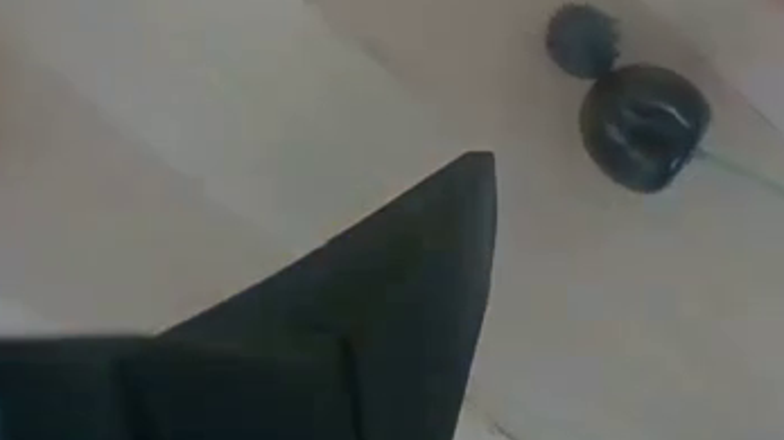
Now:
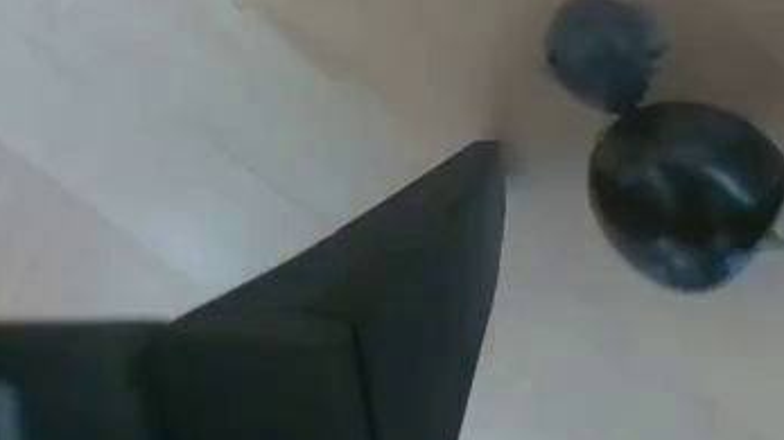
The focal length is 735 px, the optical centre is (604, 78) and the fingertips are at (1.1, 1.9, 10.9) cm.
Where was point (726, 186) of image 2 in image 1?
[675, 115]
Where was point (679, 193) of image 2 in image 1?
[644, 123]
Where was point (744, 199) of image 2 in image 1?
[685, 124]
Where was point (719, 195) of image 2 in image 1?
[671, 122]
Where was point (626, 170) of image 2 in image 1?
[606, 113]
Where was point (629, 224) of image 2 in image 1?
[609, 148]
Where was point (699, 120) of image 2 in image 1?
[653, 76]
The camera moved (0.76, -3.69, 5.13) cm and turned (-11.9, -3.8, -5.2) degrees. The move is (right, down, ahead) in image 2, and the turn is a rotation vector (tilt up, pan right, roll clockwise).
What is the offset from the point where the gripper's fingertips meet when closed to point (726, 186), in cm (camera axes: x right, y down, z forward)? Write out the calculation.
Same point in image 1: (675, 115)
Lens distortion: small
With the camera's turn undone = (675, 115) rotated by (11.9, 3.8, 5.2) degrees = (729, -30)
Parallax in y = -30 - 186 = -216 px
Pixels from centre = -30 - 78 = -108 px
Depth = (focal length * move down - pixels from centre * move ahead) / parallax = (735 * (-3.69) - (-108) * 5.13) / (-216) = (-2712.15 - (-554.04)) / (-216) = -2158.11 / (-216) = 10.0 cm
Right of the camera = (x - centre x) * depth / focal length = (726 - 604) * 10.0 / 735 = 1.7 cm
Down from the camera = (y - centre y) * depth / focal length = (186 - 78) * 10.0 / 735 = 1.5 cm
Offset = (right, down, depth) - fingertips = (1.7, 1.5, 10.0) - (1.1, 1.9, 10.9) = (0.6, -0.4, -0.9) cm
Would the fingertips close on that exact spot? yes
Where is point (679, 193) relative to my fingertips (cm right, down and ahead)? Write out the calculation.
Same point in image 1: (644, 123)
Lens distortion: small
With the camera's turn undone = (644, 123) rotated by (11.9, 3.8, 5.2) degrees = (696, -25)
Parallax in y = -25 - 193 = -218 px
Pixels from centre = -25 - 78 = -103 px
Depth = (focal length * move down - pixels from centre * move ahead) / parallax = (735 * (-3.69) - (-103) * 5.13) / (-218) = (-2712.15 - (-528.39)) / (-218) = -2183.76 / (-218) = 10.0 cm
Right of the camera = (x - centre x) * depth / focal length = (679 - 604) * 10.0 / 735 = 1.0 cm
Down from the camera = (y - centre y) * depth / focal length = (193 - 78) * 10.0 / 735 = 1.6 cm
Offset = (right, down, depth) - fingertips = (1.0, 1.6, 10.0) - (1.1, 1.9, 10.9) = (-0.1, -0.3, -0.9) cm
Would the fingertips close on that exact spot? yes
